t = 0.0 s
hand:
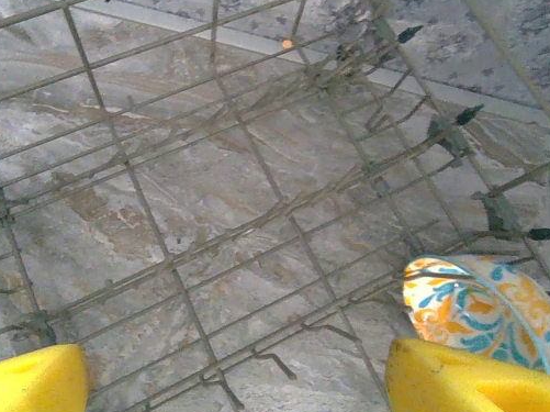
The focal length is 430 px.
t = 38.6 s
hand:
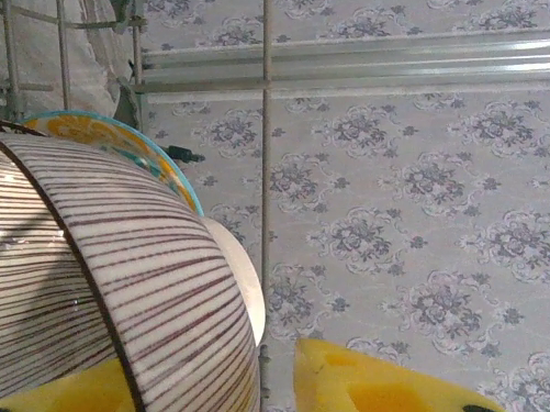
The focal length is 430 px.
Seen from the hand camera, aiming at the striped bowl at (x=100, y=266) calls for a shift up.
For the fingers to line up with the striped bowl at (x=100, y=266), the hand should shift 2 cm left.
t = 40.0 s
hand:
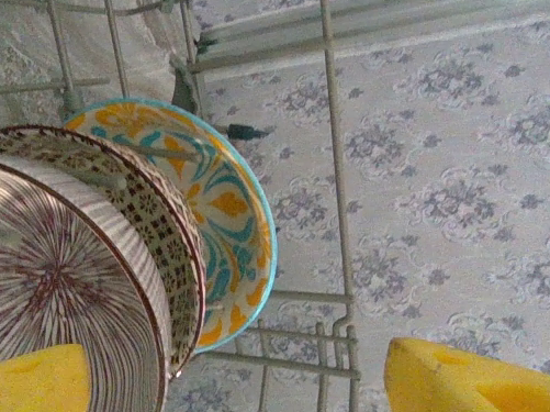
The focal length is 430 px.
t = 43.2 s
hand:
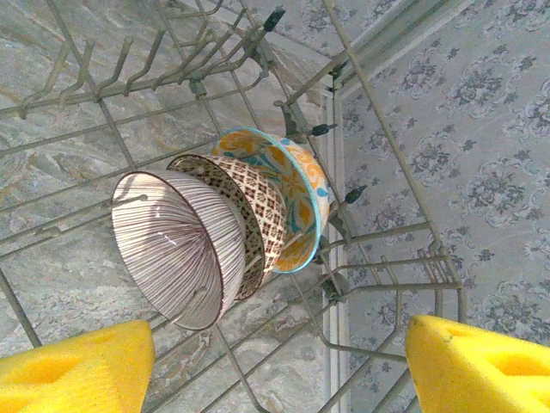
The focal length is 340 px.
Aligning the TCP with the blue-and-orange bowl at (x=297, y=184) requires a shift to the right.
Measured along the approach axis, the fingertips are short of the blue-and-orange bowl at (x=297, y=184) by 15 cm.
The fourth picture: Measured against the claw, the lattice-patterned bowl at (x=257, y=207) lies left.
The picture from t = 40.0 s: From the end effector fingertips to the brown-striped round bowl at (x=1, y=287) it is 11 cm.
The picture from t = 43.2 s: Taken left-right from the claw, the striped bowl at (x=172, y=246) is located 8 cm left.
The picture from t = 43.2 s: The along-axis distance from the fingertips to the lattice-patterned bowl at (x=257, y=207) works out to 11 cm.
